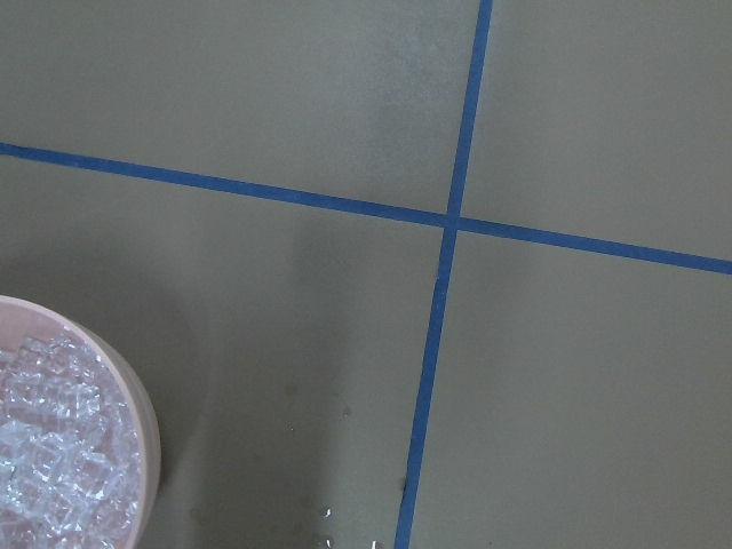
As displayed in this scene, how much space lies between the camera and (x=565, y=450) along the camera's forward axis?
377 mm

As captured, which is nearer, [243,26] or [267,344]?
[267,344]

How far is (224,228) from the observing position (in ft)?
1.307

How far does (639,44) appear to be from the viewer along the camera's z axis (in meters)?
0.417

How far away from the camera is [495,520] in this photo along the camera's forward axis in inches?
14.57

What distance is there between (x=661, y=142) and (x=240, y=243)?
0.331 m

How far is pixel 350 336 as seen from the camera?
38.7cm

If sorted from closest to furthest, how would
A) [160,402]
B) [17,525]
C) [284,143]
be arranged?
[17,525], [160,402], [284,143]

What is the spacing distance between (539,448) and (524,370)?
56 mm

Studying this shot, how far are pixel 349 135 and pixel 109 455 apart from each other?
0.913ft

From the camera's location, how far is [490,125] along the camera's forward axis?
1.340ft

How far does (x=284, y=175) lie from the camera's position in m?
0.404

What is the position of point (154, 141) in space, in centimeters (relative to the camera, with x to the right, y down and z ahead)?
(-16.4, -10.1, 40.8)

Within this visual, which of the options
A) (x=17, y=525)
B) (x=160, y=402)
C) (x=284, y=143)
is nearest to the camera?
(x=17, y=525)

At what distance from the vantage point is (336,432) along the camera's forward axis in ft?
1.241

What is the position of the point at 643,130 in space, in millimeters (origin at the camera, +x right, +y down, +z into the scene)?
(213, -109, 408)

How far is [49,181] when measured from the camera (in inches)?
15.89

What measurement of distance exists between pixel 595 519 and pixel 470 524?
0.088 m

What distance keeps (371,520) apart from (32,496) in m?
0.218

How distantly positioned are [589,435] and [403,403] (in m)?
0.135

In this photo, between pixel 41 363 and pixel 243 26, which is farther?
pixel 243 26

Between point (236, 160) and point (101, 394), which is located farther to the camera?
point (236, 160)

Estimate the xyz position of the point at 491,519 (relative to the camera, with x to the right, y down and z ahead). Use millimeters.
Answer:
(87, 173, 370)
